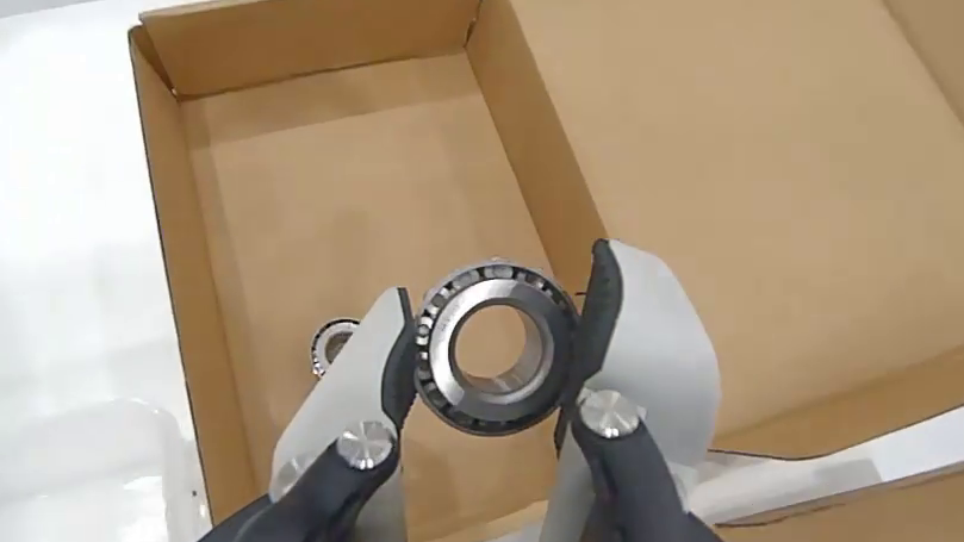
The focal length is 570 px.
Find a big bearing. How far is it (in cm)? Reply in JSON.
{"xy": [497, 411], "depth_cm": 11.9}
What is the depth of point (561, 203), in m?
0.328
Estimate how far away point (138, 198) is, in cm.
34.3
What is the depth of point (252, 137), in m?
0.360
